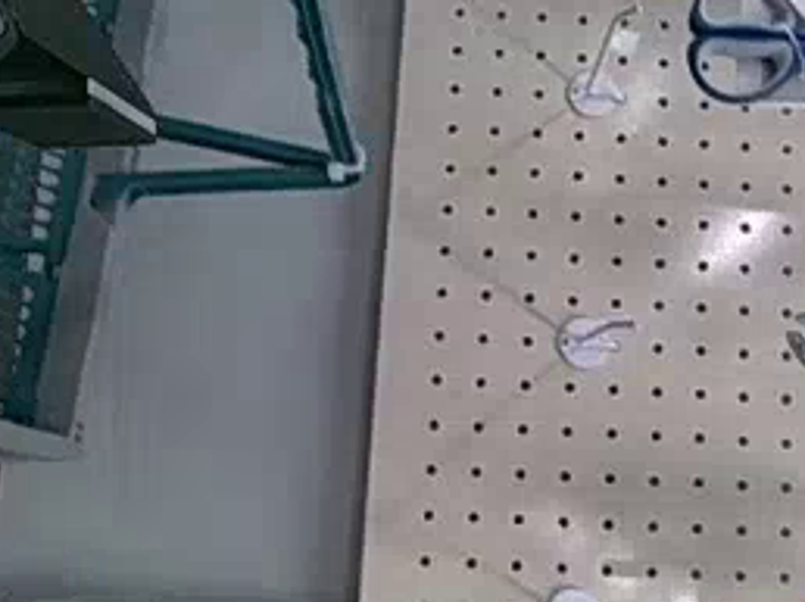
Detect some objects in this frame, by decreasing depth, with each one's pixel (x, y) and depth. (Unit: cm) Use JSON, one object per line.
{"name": "white pegboard hook", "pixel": [591, 95], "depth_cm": 46.4}
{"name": "white pegboard hook", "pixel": [588, 344], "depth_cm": 44.5}
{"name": "teal metal frame", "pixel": [288, 166], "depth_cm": 32.3}

